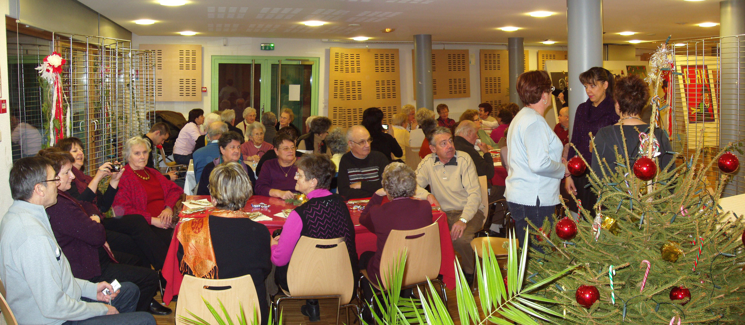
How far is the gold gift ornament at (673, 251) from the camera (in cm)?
163.9
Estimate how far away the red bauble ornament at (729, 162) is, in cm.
186.2
